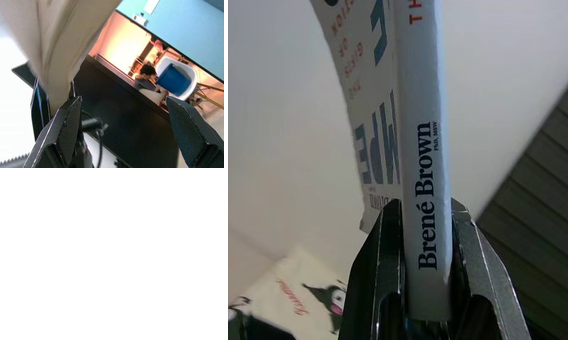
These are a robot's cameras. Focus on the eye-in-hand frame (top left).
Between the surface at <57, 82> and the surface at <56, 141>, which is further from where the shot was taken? surface at <57, 82>
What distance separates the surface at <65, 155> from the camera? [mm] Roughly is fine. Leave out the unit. 74
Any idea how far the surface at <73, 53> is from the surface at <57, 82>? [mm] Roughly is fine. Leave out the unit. 23
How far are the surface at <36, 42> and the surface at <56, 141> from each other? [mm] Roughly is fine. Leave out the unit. 53
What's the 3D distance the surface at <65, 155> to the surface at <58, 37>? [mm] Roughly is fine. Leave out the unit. 62
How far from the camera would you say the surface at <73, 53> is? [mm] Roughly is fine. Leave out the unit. 84
